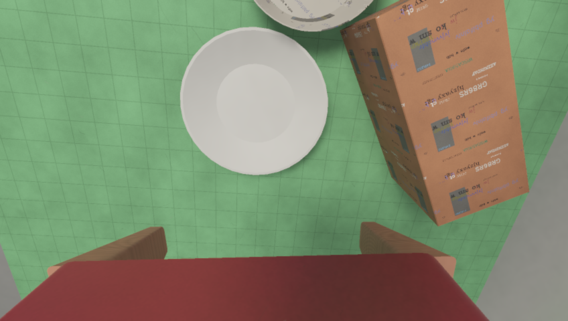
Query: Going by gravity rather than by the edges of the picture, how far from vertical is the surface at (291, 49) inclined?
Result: about 57°
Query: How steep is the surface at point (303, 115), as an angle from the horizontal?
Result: about 27°
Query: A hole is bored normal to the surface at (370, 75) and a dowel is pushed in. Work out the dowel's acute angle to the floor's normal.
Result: about 90°
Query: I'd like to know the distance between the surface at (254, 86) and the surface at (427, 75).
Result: about 19.0 cm
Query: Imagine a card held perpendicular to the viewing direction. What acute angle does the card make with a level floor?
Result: about 22°
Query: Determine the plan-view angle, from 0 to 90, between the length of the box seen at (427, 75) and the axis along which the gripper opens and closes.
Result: about 66°
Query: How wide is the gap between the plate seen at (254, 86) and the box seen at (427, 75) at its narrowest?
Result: about 4.0 cm
